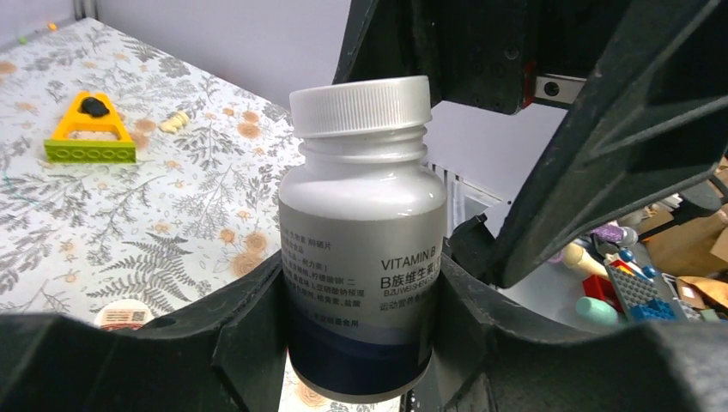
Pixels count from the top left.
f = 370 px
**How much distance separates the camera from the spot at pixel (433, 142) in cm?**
79.6

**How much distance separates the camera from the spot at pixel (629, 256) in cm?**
77.5

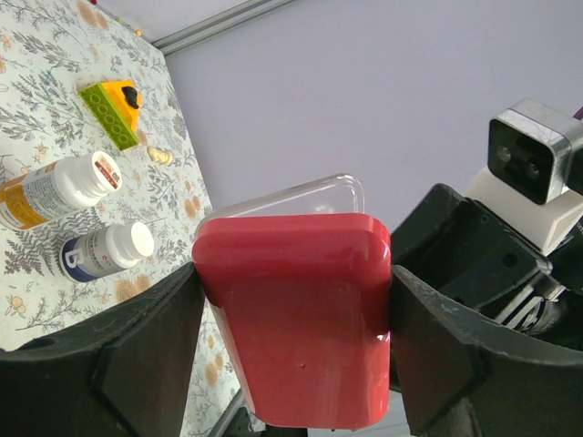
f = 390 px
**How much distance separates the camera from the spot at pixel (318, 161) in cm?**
85.9

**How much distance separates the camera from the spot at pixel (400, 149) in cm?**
82.4

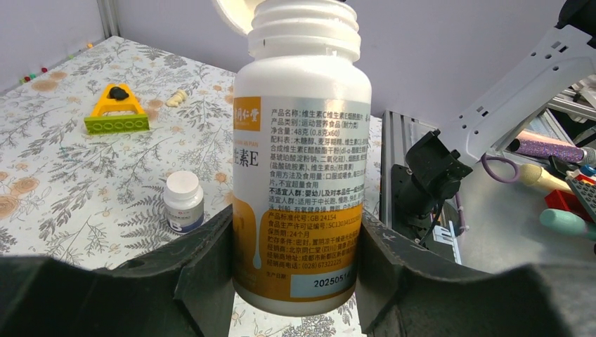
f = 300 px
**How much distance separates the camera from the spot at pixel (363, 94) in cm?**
9.9

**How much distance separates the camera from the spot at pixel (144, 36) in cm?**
77.9

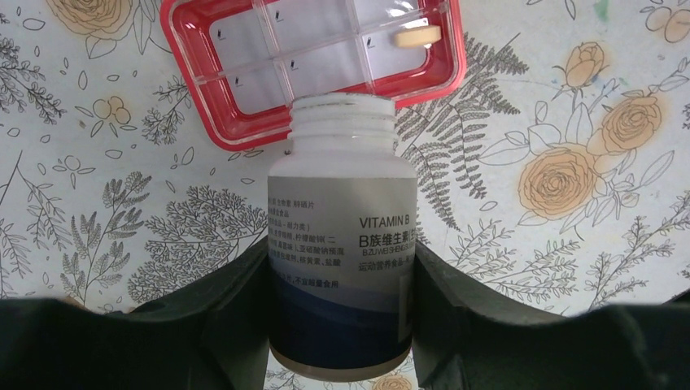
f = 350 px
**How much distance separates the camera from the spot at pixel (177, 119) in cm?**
17.1

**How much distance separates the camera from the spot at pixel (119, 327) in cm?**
4.4

